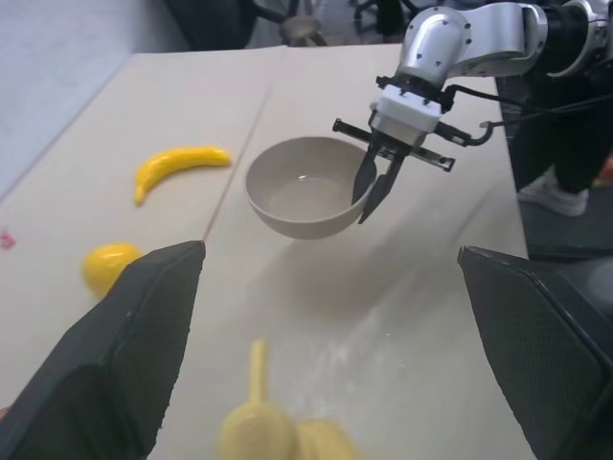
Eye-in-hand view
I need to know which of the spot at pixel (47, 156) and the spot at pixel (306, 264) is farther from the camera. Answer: spot at pixel (47, 156)
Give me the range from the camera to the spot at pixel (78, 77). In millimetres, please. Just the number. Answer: 729
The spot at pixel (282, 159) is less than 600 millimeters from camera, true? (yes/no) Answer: Yes
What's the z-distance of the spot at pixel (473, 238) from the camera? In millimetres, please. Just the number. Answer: 437
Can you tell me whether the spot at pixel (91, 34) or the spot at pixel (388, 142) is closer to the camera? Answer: spot at pixel (388, 142)
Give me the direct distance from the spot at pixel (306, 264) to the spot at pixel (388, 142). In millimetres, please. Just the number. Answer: 172
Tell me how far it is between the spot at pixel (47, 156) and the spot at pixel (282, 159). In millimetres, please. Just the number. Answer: 519
